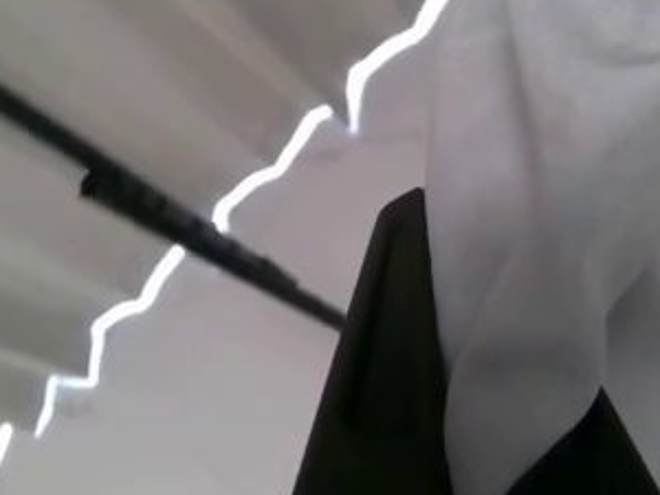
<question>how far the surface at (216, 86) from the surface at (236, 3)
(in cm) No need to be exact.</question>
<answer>17</answer>
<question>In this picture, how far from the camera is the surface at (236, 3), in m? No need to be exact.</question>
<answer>1.27</answer>
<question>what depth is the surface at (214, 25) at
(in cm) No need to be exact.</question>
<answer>129</answer>
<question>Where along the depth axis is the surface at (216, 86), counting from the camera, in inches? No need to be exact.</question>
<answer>54</answer>
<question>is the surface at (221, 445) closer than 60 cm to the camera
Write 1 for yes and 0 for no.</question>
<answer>0</answer>
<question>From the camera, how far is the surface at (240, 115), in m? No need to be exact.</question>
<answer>1.45</answer>
